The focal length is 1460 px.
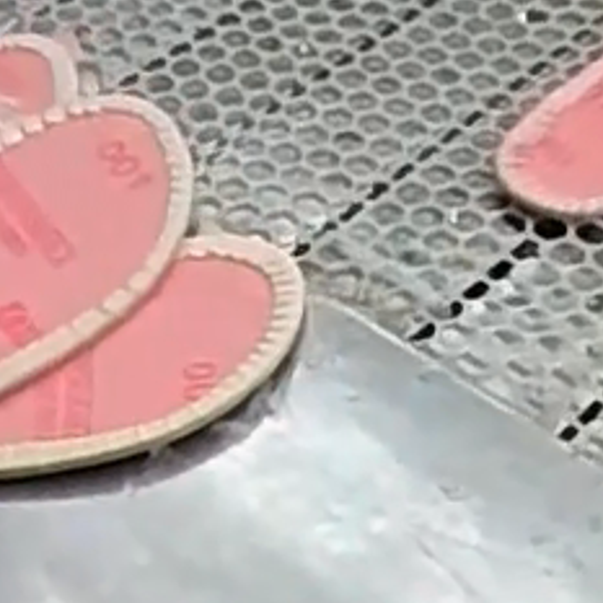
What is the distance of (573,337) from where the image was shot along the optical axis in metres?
0.526

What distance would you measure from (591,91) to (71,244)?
9.16 inches

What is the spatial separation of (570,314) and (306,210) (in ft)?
0.383

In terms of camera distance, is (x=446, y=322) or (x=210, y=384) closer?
(x=210, y=384)

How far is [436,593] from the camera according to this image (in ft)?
1.407

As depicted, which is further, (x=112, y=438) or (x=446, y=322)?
(x=446, y=322)

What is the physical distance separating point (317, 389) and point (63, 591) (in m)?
0.109

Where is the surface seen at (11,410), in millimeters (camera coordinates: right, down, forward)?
(-94, 35, 469)

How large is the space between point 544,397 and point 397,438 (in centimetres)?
6.7

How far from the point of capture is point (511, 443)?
463 millimetres

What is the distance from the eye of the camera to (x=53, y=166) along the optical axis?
52.8 cm

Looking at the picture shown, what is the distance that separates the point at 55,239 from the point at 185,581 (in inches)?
5.43

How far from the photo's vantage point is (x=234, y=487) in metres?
0.462

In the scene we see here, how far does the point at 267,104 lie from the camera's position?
62.5cm

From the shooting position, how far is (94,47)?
65.6 centimetres

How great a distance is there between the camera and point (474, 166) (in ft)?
1.952

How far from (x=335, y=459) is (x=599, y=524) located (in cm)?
8.5

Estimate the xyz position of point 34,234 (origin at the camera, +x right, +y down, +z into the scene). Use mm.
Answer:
(-94, -24, 509)

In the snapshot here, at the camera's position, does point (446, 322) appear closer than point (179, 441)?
No

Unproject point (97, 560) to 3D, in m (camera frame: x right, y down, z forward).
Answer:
(-0.063, 0.080, 0.442)

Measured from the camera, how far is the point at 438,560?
436 mm
